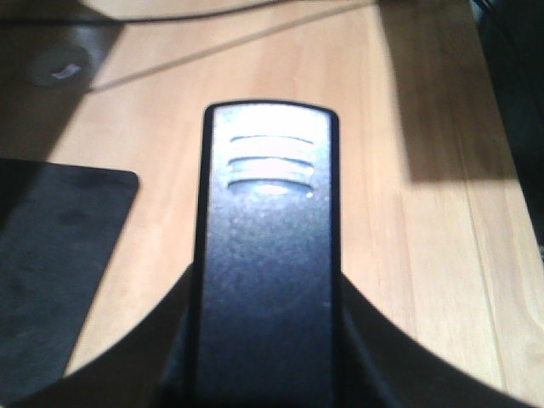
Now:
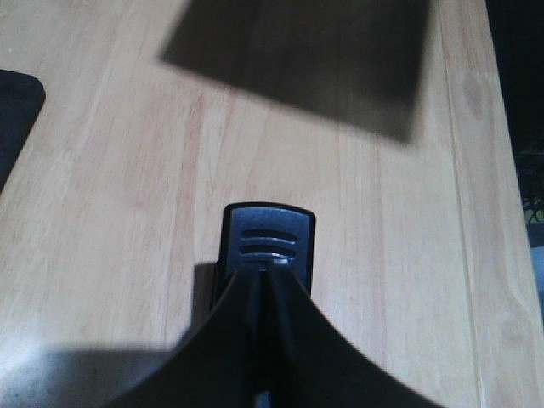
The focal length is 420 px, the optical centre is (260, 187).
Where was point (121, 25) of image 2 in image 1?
[192, 128]
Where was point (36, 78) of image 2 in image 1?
[134, 172]
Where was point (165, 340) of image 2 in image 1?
hidden
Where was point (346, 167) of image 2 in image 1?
[375, 220]
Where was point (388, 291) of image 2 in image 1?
[419, 320]
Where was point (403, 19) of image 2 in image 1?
[415, 98]
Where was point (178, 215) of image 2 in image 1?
hidden
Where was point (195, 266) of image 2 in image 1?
hidden
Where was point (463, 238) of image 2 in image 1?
[483, 273]
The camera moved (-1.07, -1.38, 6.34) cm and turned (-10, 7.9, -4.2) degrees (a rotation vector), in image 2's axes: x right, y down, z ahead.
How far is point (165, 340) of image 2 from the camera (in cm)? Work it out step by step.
Match in image 1: hidden, so can't triangulate
Estimated depth ≈ 20.3 cm
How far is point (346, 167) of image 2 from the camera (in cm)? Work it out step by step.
Match in image 1: (375, 220)
Lens distortion: small
Without the rotation = (375, 220) rotated by (10, -7.9, 4.2) degrees = (315, 153)
Shift in x = 315 - 346 = -31 px
Pixels from centre = 315 - 260 = 55 px
Depth = (focal length · move right - pixels from centre · move ahead) / shift = (420 · (-1.07) - 55 · 6.34) / (-31) = (-449.4 - 348.7) / (-31) = -798.1 / (-31) = 25.7 cm
